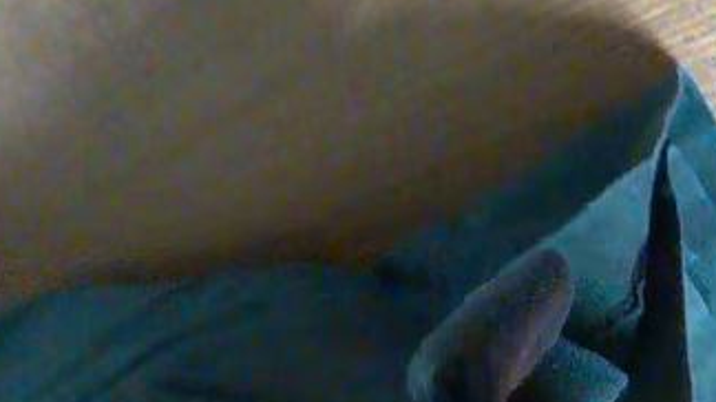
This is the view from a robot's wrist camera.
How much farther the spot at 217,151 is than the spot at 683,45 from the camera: 7.9 cm.
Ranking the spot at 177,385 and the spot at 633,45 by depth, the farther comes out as the spot at 177,385.
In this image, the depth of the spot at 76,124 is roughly 29.8 cm.
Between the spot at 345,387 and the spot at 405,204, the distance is 6.5 cm.
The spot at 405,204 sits 24.9 cm from the camera.
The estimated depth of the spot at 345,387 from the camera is 24.4 cm.
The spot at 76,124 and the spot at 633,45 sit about 21.4 cm from each other.
